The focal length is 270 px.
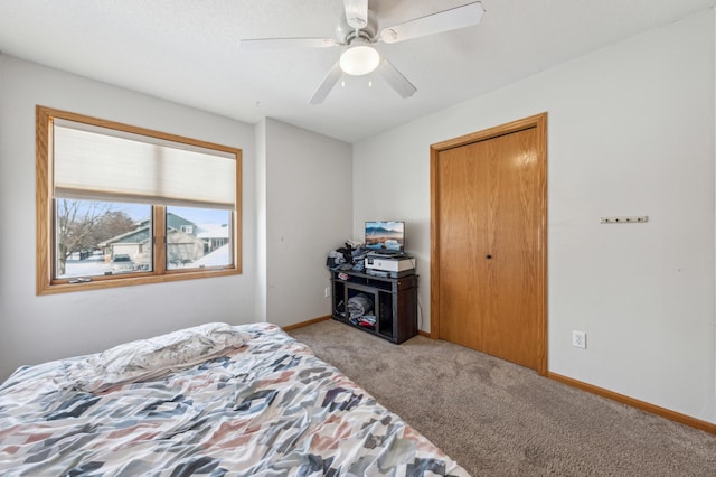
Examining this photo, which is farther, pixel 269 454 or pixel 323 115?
pixel 323 115

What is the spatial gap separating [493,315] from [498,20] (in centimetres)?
234

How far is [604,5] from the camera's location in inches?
62.7

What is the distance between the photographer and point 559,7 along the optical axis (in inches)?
62.6

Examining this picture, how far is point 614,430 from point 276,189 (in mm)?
3442

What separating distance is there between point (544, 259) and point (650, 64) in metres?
1.46

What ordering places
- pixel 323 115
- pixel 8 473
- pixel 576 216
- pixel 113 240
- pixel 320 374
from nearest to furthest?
1. pixel 8 473
2. pixel 320 374
3. pixel 576 216
4. pixel 113 240
5. pixel 323 115

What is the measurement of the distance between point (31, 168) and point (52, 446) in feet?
7.60

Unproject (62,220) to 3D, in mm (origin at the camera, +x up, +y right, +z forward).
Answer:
(155, -2487, 2262)

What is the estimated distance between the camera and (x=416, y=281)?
314cm

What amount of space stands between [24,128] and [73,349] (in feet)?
5.81

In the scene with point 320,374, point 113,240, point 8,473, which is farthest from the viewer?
point 113,240

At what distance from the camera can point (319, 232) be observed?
364 cm

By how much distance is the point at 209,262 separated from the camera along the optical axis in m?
3.07

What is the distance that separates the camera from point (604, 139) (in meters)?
1.96

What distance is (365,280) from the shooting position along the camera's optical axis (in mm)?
3277

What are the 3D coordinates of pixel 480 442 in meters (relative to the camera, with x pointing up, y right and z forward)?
(-1.17, 0.70, 1.54)

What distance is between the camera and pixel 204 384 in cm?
123

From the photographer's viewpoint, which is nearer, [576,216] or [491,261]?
[576,216]

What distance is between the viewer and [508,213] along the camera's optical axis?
2492 mm

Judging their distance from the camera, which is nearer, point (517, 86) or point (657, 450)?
point (657, 450)

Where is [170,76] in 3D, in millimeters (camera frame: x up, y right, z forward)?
(1364, -1582, 2271)

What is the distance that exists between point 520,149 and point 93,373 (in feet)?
10.7
